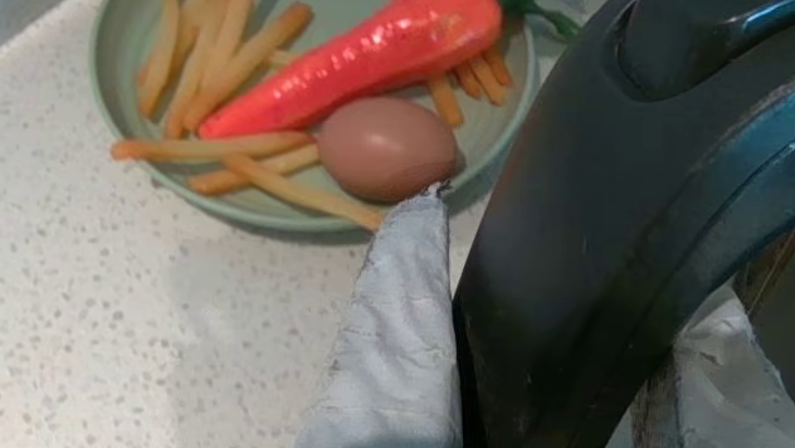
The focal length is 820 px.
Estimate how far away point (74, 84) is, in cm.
38.6
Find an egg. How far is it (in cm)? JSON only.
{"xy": [386, 142], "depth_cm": 34.4}
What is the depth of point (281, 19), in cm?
39.3
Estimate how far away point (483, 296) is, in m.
0.11
